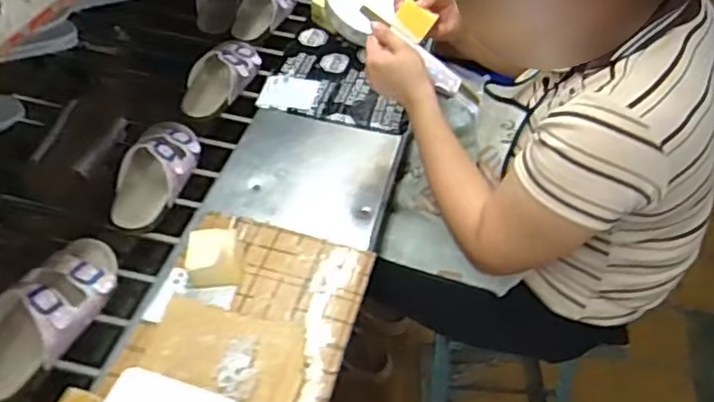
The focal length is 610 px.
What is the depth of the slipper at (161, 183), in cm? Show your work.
Opposite edges: (183, 125), (116, 227)
Physical size across the view ≈ 17.7 cm
Size in the image = √((183 - 116)² + (227 - 125)²) = 122 px
Depth = focal length × physical size / size in the image = 610 × 17.7 / 122 = 88.5 cm
